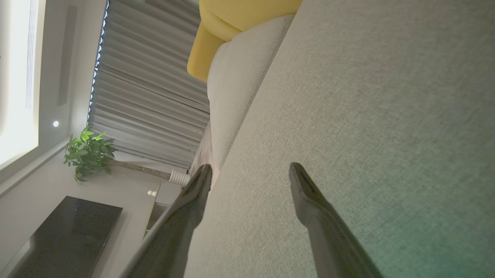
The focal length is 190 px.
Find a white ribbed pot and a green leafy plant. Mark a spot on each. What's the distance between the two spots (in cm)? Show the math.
White ribbed pot: pixel (179, 178), depth ~ 342.3 cm
Green leafy plant: pixel (90, 150), depth ~ 279.3 cm
Offset across the image ~ 123.3 cm
Depth offset = 342.3 - 279.3 = 63.0 cm
Total distance = sqrt(offset across the image**2 + depth offset**2) = sqrt(123.3**2 + 63.0**2) = 138.5 cm
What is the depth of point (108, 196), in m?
2.815
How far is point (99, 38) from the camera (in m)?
2.817
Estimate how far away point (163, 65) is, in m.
3.219
